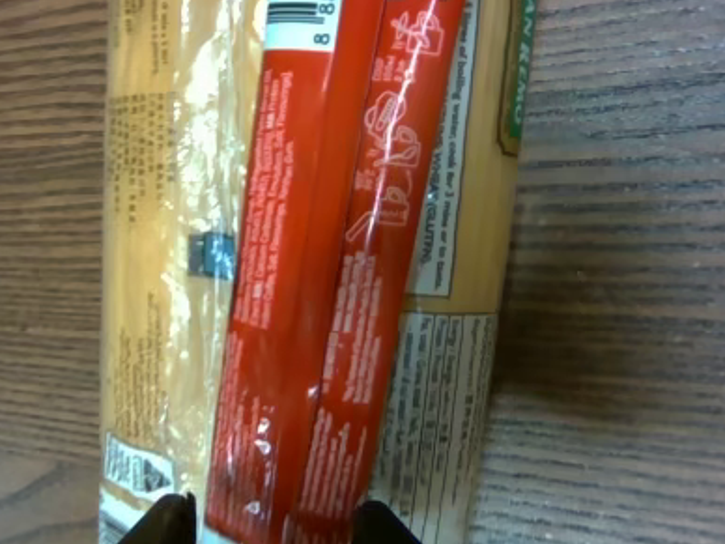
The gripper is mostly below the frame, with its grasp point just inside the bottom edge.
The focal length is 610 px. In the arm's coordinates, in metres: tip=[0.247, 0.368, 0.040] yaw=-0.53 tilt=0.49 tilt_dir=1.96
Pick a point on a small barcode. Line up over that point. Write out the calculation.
Small barcode: at (301, 19)
Spot straight below the gripper: (286, 512)
Error right in the picture ≈ 0.002 m
Error up in the picture ≈ 0.076 m
Picture right, in the arm's axes = (cos(yaw), sin(yaw)) = (cos(-0.53), sin(-0.53)) = (0.863, -0.506)
Picture up, in the arm's axes = (-sin(yaw), cos(yaw)) = (0.506, 0.863)
Move = error right × picture right + error up × picture up = 0.002 × (0.863, -0.506) + 0.076 × (0.506, 0.863) = (0.040, 0.065) m
Target = tip + move = (0.247, 0.368) + (0.040, 0.065) = (0.287, 0.433) m
Length of the move = √(0.040² + 0.065²) = 0.076 m
Already lined up (within 0.02 m)? 0.076 ≥ 0.02, so no
